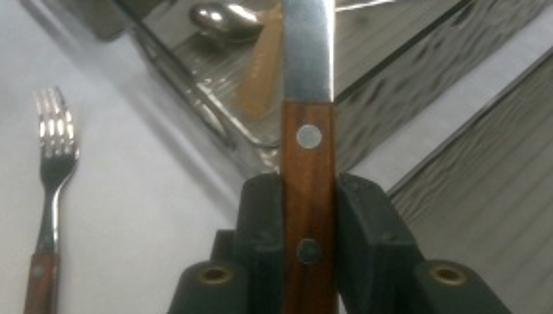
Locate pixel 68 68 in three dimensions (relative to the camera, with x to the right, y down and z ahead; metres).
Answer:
(-0.146, -0.062, 0.295)

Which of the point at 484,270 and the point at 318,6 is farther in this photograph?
the point at 484,270

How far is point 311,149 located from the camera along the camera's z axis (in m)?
0.087

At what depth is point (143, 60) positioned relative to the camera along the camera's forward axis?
29.1cm

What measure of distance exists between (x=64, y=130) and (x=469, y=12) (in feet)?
0.788

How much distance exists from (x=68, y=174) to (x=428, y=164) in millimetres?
205

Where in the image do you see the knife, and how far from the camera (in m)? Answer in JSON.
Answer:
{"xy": [307, 141], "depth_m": 0.087}

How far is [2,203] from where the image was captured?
0.808 feet

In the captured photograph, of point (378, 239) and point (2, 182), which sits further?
point (2, 182)

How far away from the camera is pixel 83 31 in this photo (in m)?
0.311

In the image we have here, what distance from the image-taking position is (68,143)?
0.262 m

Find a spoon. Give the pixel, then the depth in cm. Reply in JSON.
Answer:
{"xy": [224, 16], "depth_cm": 26.7}

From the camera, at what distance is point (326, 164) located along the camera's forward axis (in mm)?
88

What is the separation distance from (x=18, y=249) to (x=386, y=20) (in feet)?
0.870

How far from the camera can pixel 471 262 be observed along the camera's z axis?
200 millimetres

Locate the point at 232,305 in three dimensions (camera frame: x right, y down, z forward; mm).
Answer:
(-6, 21, 59)

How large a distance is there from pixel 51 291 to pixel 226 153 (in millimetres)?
116

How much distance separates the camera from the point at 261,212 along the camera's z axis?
0.079m

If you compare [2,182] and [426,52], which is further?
[2,182]
